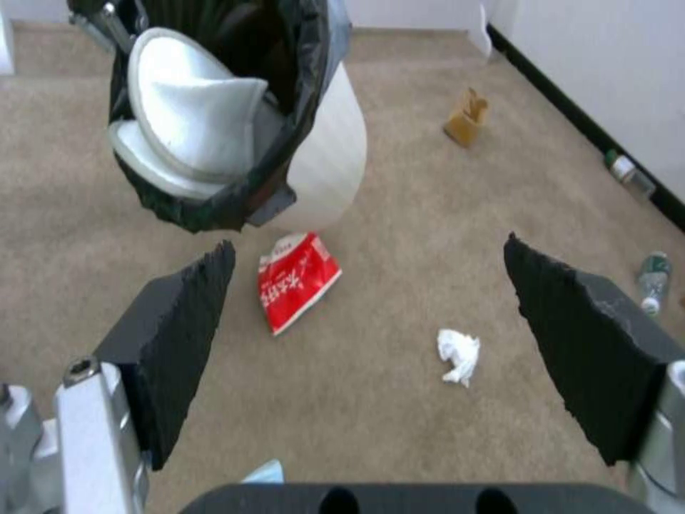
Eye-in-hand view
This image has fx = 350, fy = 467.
<question>Check: the spot at [113, 305] nearer than 1000 millimetres to camera? Return a boolean.</question>
<answer>true</answer>
<question>What's the depth of the spot at [61, 273] in this frame? Roughly is fine. Write numbers in words.</question>
<answer>five hundred thirty-seven millimetres</answer>
<question>how far the spot at [409, 303] from the spot at [111, 306]
Roughly is fine. Write numbers in words.</question>
<answer>five hundred twelve millimetres</answer>
<question>What's the distance to the spot at [111, 306] from the camera position? Roughly is fine. Write numbers in words.</question>
<answer>five hundred thirty millimetres</answer>
<question>Report the depth value at the spot at [250, 260]. Roughly is fine. Write numbers in words.</question>
<answer>six hundred forty-one millimetres</answer>
<question>Estimate the distance from the camera to the spot at [409, 303]. Roughly is fine. Write numbers in words.</question>
<answer>six hundred ninety-five millimetres</answer>
<question>For my depth test, please say which of the spot at [364, 255] and the spot at [130, 222] is the farther object.</question>
<answer>the spot at [364, 255]</answer>
